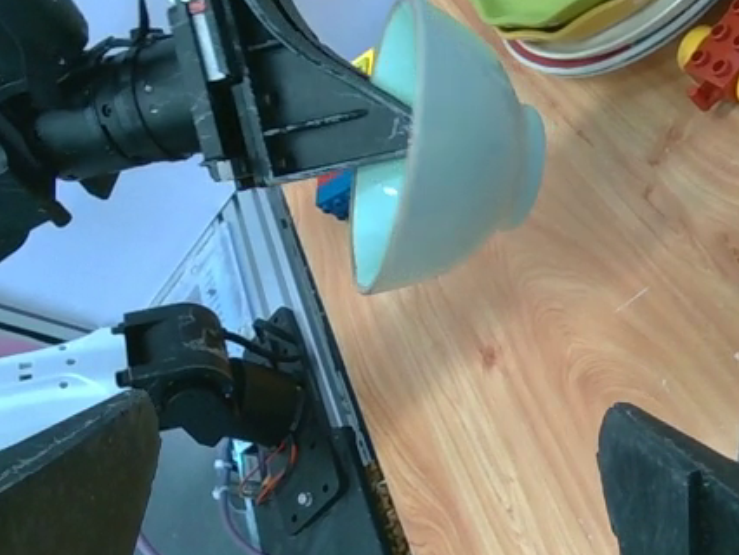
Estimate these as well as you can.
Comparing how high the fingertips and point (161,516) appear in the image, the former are higher.
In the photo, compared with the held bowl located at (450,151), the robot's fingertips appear lower.
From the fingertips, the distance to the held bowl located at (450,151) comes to 13.0cm.
